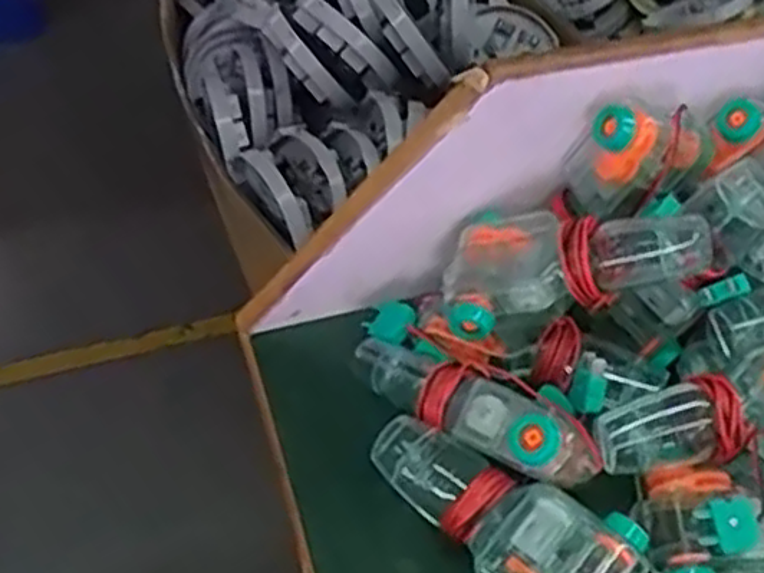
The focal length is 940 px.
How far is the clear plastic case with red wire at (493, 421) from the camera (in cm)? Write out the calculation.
Edge pixels: (356, 348), (602, 470)
Actual span ~ 12.4 cm
Span in the image = sqrt((602 - 356)**2 + (470 - 348)**2) = 275 px
Distance from the camera = focal length * actual span / span in the image = 940 * 12.4 / 275 = 42.4 cm
